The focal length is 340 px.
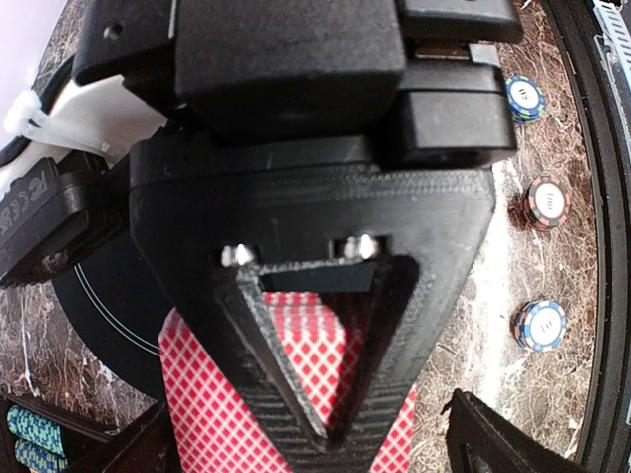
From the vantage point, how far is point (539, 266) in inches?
9.31

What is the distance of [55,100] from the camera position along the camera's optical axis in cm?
6.1

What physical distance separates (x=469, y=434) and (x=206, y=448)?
0.070 metres

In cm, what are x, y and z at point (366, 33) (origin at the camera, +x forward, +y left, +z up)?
(3.3, -0.6, 2.2)

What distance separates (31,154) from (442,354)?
27.0 cm

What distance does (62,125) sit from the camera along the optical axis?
0.220 ft

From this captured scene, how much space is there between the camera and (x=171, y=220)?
5.4 centimetres

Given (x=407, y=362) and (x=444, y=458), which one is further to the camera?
(x=444, y=458)

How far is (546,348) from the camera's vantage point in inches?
8.36

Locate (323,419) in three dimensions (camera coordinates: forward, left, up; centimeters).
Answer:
(7.4, -0.2, -4.4)

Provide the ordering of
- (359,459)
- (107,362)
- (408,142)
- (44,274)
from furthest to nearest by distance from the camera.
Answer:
1. (107,362)
2. (44,274)
3. (359,459)
4. (408,142)

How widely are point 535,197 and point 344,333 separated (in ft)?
0.737

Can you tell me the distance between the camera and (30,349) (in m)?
0.304

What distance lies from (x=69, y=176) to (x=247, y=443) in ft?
0.265

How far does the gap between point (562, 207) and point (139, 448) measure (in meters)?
0.289

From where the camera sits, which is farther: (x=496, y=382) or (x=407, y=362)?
(x=496, y=382)

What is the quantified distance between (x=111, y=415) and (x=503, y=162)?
0.445 meters

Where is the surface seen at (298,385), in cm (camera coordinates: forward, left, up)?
(7.0, 0.4, -3.3)

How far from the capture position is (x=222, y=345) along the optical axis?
0.062 metres

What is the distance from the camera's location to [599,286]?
0.735ft

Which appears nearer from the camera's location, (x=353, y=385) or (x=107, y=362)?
(x=353, y=385)

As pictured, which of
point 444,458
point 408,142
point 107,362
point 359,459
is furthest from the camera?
point 107,362

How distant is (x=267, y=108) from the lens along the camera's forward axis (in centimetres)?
4.1
